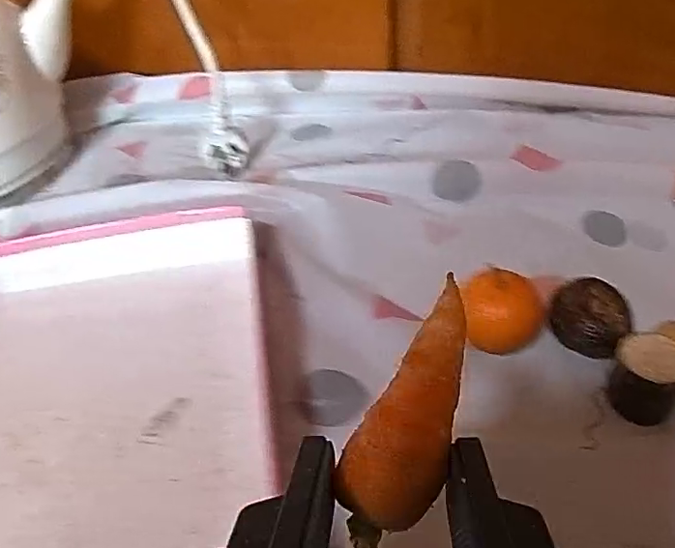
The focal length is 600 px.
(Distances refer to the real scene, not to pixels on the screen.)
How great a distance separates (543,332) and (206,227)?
0.18 metres

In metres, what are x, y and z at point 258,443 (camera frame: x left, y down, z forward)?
(0.031, 0.065, 0.221)

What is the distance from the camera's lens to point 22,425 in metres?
0.23

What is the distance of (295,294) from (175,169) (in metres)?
0.17

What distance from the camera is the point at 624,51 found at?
0.45m

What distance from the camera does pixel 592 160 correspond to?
359 mm

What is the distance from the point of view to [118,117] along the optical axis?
47.2cm

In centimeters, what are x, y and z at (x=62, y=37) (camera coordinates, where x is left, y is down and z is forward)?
(20.7, -17.6, 38.4)

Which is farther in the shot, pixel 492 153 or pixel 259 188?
pixel 492 153

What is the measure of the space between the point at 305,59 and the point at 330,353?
316mm

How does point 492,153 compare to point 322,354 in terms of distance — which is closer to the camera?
point 322,354

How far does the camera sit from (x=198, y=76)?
45.9 cm

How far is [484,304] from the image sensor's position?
9.84 inches

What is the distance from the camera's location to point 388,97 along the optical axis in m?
0.47

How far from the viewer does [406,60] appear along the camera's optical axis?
1.594 feet

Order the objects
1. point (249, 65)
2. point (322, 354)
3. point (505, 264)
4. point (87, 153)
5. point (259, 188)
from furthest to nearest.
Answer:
point (249, 65)
point (87, 153)
point (259, 188)
point (505, 264)
point (322, 354)

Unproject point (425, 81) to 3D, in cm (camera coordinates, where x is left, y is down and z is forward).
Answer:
(-7.0, -15.8, 46.5)

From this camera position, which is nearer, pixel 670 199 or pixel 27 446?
pixel 27 446

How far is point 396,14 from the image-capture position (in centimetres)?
46.3

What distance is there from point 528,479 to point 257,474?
0.10 m

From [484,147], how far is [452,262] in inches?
5.04

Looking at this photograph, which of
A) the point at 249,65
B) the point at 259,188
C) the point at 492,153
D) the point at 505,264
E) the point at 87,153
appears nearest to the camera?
the point at 505,264

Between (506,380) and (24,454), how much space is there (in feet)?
0.69
